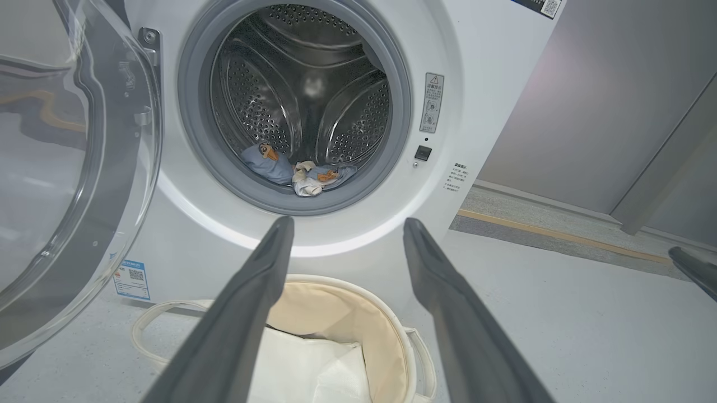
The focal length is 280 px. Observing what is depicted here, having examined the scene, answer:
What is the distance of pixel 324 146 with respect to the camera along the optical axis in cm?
74.6

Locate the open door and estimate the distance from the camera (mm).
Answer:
[73, 195], 265 mm

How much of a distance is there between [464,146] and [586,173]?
1372 mm

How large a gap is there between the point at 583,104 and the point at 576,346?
995 mm

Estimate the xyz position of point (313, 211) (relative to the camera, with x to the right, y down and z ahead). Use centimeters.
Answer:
(-7.5, 2.7, 47.6)

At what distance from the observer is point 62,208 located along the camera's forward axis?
0.258 m

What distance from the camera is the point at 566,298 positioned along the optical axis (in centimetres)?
101.4

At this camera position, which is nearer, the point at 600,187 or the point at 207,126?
the point at 207,126

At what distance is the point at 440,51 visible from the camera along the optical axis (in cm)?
35.7

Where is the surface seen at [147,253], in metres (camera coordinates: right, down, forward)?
(-0.377, 0.104, 0.480)

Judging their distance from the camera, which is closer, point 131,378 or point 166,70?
point 166,70

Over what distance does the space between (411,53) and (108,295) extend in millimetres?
733

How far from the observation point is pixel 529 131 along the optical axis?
1.259 m

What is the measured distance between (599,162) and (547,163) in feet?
0.818

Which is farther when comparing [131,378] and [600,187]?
[600,187]

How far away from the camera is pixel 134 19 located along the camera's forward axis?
1.038 feet

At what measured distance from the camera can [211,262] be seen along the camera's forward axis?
495 millimetres

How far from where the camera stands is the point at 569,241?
124.2 cm
